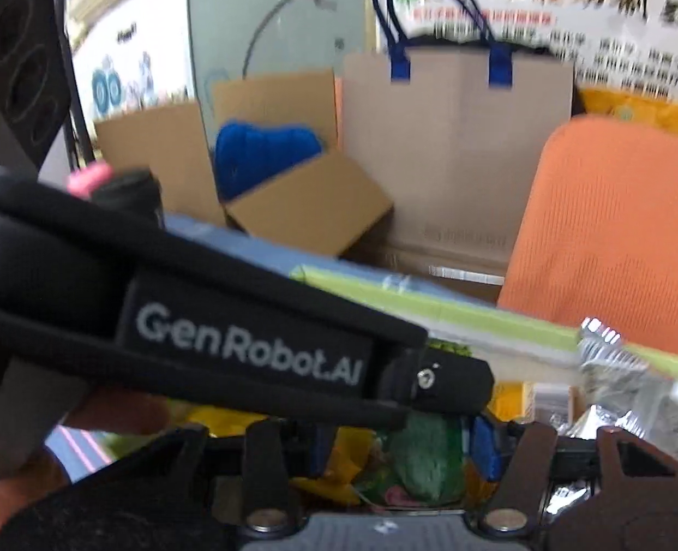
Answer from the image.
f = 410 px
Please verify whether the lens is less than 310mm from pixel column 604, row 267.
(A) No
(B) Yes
A
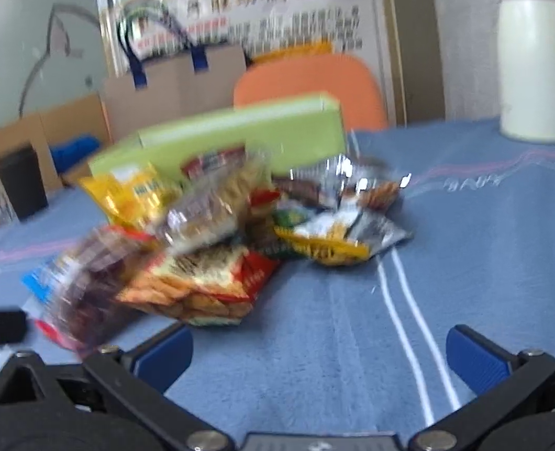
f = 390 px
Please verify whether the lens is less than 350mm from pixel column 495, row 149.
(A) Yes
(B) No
B
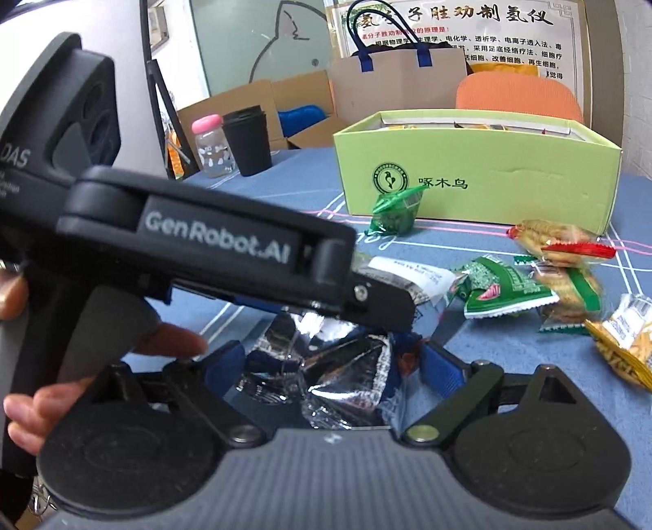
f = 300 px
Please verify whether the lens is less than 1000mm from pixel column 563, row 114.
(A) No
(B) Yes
B
